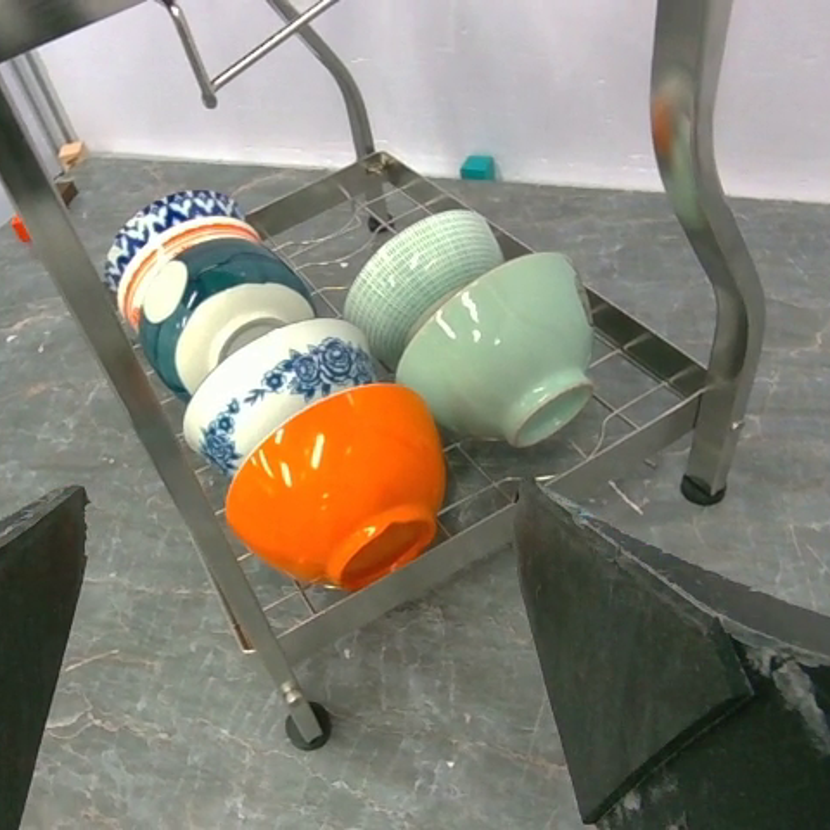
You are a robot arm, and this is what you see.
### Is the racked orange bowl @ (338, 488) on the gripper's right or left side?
Right for the racked orange bowl @ (338, 488).

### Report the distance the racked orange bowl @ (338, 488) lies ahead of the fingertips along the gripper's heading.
I'd say 10.2 cm.

